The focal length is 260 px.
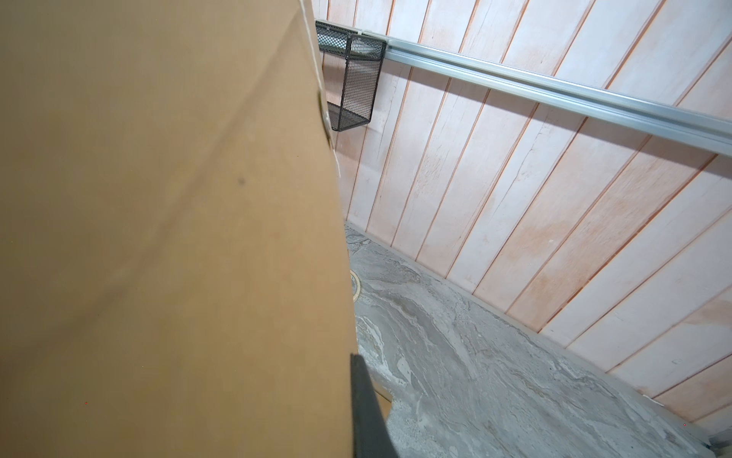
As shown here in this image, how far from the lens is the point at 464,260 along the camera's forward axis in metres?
0.575

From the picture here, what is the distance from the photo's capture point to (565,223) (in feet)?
1.454

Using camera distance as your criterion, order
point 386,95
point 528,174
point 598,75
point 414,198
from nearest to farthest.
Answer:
point 598,75
point 528,174
point 386,95
point 414,198

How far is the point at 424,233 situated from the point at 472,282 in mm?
149

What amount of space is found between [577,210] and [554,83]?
19.5 cm

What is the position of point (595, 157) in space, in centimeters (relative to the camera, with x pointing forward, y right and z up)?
(39.1, 37.5, 9.8)

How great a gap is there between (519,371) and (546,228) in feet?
0.782

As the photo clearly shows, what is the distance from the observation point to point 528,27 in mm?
384

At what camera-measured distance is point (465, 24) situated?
0.424 metres

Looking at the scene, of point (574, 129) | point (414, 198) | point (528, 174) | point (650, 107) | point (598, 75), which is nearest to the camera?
point (650, 107)

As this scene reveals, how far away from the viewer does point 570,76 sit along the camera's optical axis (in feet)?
1.237

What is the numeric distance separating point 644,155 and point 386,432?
0.522 meters

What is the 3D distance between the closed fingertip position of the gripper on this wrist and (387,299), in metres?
0.427

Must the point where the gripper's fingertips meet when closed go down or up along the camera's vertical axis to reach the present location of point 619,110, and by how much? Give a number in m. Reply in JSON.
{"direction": "up", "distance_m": 0.198}

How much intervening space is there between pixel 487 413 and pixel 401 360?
0.138 meters

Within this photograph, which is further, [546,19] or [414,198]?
[414,198]

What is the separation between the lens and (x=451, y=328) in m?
0.478

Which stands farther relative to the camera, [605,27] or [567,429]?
[567,429]

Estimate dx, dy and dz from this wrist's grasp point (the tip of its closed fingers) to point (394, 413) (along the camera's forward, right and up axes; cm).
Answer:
(26.3, 6.1, -19.5)

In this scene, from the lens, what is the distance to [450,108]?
484 mm

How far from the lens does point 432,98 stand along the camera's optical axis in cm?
49.5

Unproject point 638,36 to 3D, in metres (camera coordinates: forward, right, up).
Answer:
(0.328, 0.370, 0.227)

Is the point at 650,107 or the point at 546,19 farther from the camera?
the point at 546,19

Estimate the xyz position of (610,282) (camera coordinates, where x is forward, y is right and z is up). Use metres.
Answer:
(0.433, 0.441, -0.089)

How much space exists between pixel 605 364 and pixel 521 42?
55.5 cm

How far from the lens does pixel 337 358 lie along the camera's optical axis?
0.248ft
